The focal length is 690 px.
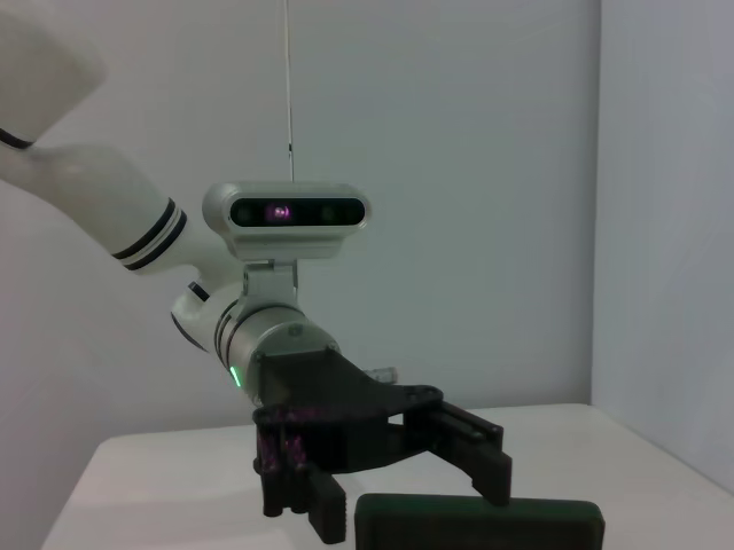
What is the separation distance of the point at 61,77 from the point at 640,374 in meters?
0.636

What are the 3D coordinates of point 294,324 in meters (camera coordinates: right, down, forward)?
(-0.043, 0.026, 0.373)

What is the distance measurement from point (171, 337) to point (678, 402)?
53.9cm

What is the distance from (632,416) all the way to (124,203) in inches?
23.98

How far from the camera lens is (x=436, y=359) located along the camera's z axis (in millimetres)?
839

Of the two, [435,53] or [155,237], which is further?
[435,53]

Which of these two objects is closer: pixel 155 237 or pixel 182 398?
pixel 155 237

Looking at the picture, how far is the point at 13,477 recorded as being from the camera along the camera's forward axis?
2.565ft

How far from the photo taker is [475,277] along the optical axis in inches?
32.66

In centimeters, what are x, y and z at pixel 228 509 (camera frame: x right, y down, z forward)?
(-13.0, 20.7, 62.4)

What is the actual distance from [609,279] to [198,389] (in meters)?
0.490

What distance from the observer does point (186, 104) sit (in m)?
0.737

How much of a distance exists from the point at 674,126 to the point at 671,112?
0.014 metres

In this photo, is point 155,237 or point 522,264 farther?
point 522,264

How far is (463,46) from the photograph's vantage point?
77.6cm

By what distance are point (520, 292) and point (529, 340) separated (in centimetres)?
6.3

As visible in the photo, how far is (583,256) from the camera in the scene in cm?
84.6

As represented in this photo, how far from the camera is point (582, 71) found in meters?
0.804

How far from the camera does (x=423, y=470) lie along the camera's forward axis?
69.9 centimetres

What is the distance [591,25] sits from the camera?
31.34 inches

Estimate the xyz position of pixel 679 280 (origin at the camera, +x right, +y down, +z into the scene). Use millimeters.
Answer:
(295, 3, 679)
